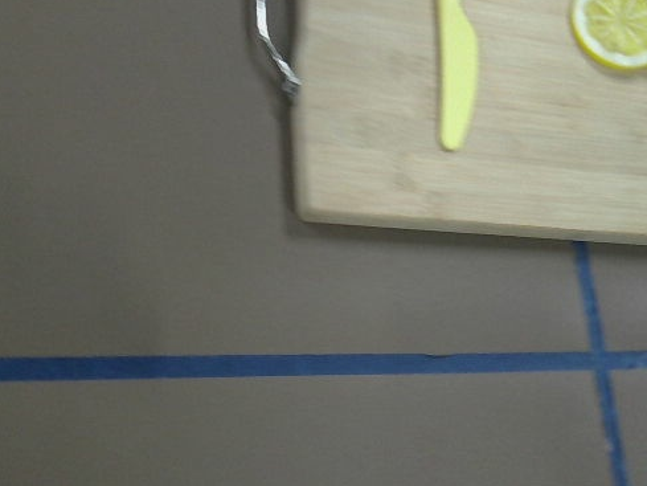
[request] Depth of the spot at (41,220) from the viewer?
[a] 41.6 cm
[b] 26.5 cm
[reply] [b] 26.5 cm
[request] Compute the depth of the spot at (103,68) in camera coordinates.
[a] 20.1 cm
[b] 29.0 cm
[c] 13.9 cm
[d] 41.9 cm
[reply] [b] 29.0 cm
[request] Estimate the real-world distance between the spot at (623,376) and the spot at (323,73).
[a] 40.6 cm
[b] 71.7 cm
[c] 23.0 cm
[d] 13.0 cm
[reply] [c] 23.0 cm
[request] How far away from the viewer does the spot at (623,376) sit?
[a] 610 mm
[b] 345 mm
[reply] [b] 345 mm
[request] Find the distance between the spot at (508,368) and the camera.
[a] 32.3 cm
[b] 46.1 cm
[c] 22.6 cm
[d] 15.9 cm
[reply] [a] 32.3 cm
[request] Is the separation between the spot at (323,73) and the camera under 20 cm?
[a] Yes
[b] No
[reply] [b] No
